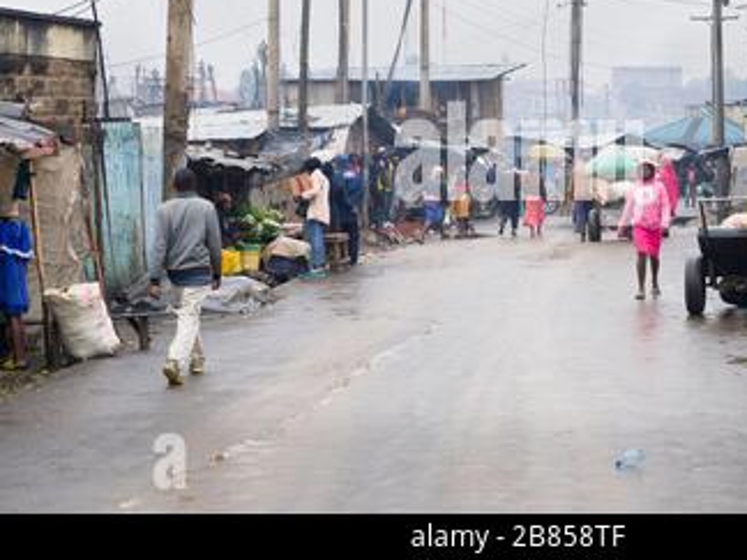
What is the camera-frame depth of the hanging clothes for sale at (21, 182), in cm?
1391.4
